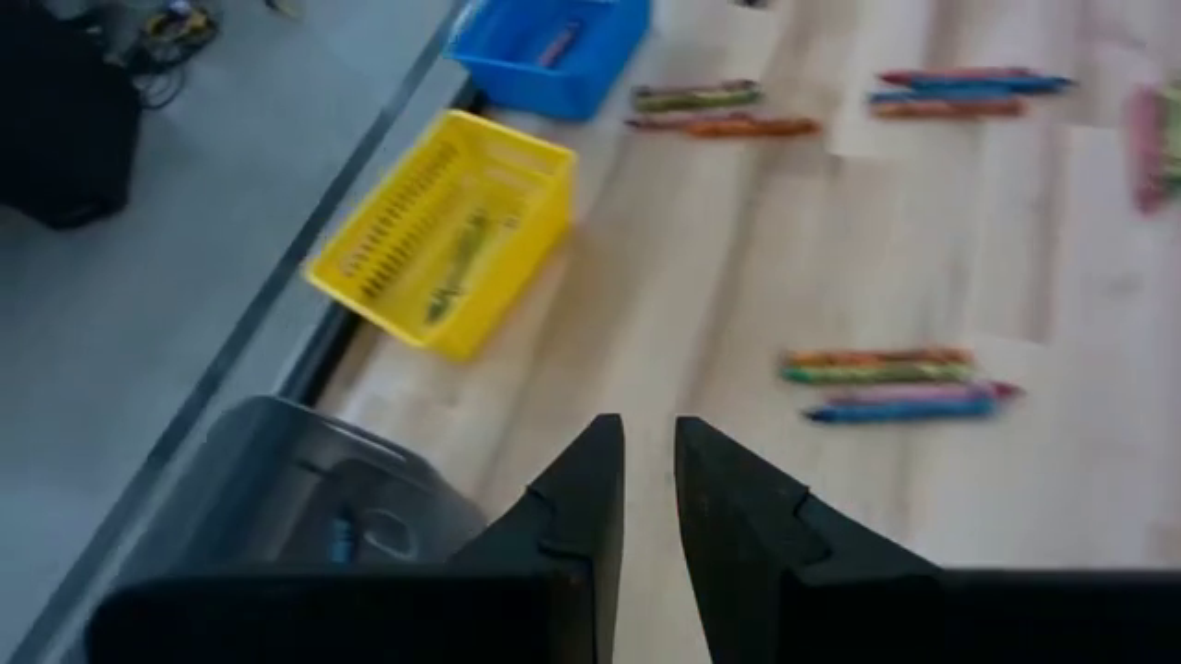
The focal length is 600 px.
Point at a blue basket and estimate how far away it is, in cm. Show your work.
Pixel: (513, 28)
Edge pixels: (456, 59), (628, 59)
Apparent span = 628 − 456 = 172 px
True span ≈ 13.0 cm
Depth = focal length × true span ÷ apparent span = 600 × 13.0 ÷ 172 = 45.3 cm
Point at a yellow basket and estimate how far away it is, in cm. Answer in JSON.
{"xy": [432, 257], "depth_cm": 42.2}
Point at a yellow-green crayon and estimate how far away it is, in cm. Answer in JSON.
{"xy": [892, 371], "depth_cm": 31.4}
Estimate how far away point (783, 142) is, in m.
0.406
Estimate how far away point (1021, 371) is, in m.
0.304
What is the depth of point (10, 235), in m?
2.003
